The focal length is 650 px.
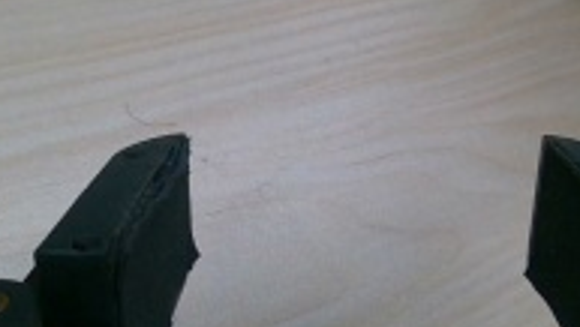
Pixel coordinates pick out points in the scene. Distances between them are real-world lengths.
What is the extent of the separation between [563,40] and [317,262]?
4.24 inches

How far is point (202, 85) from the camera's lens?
0.569ft

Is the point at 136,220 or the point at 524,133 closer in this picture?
the point at 136,220

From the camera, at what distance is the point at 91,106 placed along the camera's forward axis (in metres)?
0.167

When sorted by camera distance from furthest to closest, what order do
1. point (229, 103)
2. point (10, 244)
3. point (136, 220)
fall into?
1. point (229, 103)
2. point (10, 244)
3. point (136, 220)

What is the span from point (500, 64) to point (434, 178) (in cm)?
4.7

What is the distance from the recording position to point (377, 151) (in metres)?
0.167

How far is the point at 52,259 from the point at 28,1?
0.138 metres

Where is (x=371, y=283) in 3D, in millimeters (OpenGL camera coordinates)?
(19, -27, -148)

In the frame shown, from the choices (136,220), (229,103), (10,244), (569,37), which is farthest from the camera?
(569,37)

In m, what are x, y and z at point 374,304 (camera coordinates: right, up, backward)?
(0.019, -0.031, -0.145)

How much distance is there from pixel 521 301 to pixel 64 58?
0.426ft

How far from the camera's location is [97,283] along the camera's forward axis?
2.64 inches

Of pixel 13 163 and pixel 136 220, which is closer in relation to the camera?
pixel 136 220

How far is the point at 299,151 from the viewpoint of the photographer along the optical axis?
0.541ft

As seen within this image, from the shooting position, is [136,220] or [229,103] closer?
[136,220]

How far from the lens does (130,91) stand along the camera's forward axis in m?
0.170

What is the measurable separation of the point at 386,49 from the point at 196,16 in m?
0.055

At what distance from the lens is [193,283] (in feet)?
0.474

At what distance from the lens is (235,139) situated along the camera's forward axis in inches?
6.51

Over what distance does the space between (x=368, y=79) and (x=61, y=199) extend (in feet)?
0.280

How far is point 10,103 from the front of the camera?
165 millimetres

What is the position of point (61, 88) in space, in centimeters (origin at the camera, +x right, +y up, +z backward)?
(-5.8, 1.9, -16.9)
